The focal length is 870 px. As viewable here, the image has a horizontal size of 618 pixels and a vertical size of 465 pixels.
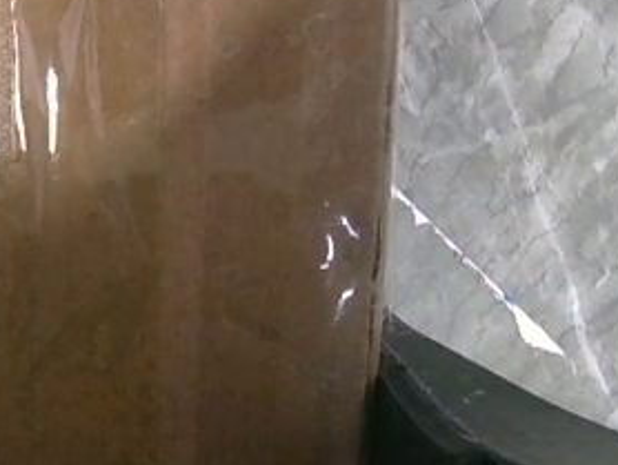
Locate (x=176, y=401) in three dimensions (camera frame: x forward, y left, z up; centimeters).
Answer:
(9.5, 1.5, -1.8)

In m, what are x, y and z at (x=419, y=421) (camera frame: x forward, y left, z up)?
(0.086, -0.010, -0.018)

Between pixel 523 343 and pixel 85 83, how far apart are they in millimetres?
242

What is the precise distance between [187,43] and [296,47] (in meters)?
0.011

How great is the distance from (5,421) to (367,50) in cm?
5.6

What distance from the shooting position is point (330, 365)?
0.323 ft

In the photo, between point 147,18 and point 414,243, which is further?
point 414,243

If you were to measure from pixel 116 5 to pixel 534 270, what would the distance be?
9.26 inches

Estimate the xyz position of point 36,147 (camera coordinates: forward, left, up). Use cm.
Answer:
(8.7, 2.8, 0.9)

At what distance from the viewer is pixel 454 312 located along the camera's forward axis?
0.299 metres

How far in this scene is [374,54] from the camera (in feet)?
0.301

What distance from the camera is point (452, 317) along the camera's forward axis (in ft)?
0.980

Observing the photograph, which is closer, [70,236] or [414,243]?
[70,236]

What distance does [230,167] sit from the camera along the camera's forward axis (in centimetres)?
9.1

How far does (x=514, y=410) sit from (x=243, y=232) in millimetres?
31

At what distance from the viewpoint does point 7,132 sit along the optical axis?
0.086 m

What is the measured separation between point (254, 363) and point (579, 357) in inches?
9.23

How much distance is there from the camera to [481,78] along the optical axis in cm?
28.2

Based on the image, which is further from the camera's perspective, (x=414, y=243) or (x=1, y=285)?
(x=414, y=243)

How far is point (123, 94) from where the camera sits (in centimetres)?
8.8

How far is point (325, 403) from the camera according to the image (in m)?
0.099
